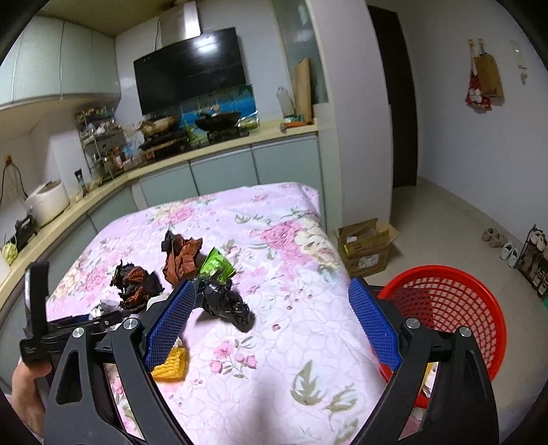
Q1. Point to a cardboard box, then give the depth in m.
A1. 366,246, 0.982 m

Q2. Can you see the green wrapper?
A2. Yep.

